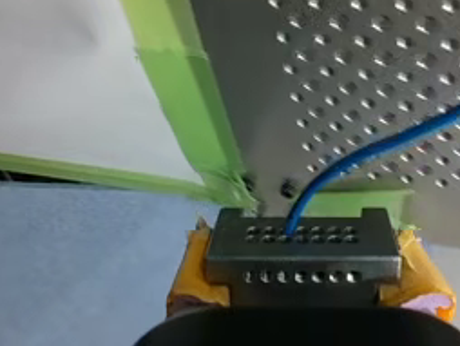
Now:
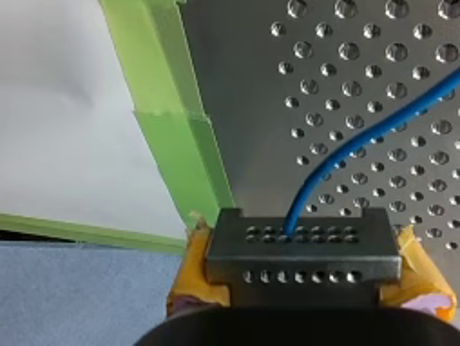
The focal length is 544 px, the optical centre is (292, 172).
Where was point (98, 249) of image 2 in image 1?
[107, 190]
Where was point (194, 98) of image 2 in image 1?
[192, 34]
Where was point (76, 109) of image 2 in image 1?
[81, 47]
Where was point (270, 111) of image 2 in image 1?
[266, 46]
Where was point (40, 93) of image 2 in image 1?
[46, 30]
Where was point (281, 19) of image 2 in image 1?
out of view
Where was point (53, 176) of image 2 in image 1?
[61, 116]
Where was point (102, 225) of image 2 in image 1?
[109, 166]
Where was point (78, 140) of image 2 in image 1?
[83, 79]
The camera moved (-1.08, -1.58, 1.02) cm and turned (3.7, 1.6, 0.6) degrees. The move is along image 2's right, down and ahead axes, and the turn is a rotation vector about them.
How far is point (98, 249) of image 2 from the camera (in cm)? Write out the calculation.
Same point in image 1: (107, 190)
Lens distortion: small
Without the rotation = (107, 190) rotated by (-3.7, -1.6, -0.6) degrees = (89, 228)
Disparity in y = 228 - 249 = -21 px
Pixels from centre = 228 - 172 = 56 px
Depth = (focal length * move down - pixels from centre * move ahead) / disparity = (544 * (-1.58) - 56 * 1.02) / (-21) = (-859.52 - 57.12) / (-21) = -916.64 / (-21) = 43.6 cm
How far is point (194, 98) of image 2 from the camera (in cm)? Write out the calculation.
Same point in image 1: (192, 34)
Lens distortion: small
Without the rotation = (192, 34) rotated by (-3.7, -1.6, -0.6) degrees = (176, 71)
Disparity in y = 71 - 98 = -27 px
Pixels from centre = 71 - 172 = -101 px
Depth = (focal length * move down - pixels from centre * move ahead) / disparity = (544 * (-1.58) - (-101) * 1.02) / (-27) = (-859.52 - (-103.02)) / (-27) = -756.5 / (-27) = 28.0 cm
